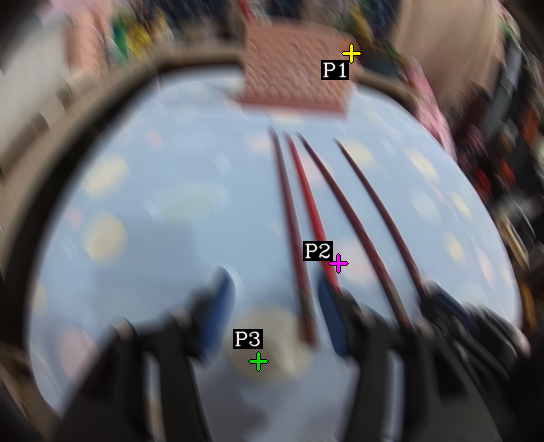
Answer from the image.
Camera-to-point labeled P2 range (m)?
0.156 m.
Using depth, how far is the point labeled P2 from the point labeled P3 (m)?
0.094 m.
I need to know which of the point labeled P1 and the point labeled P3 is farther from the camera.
The point labeled P1.
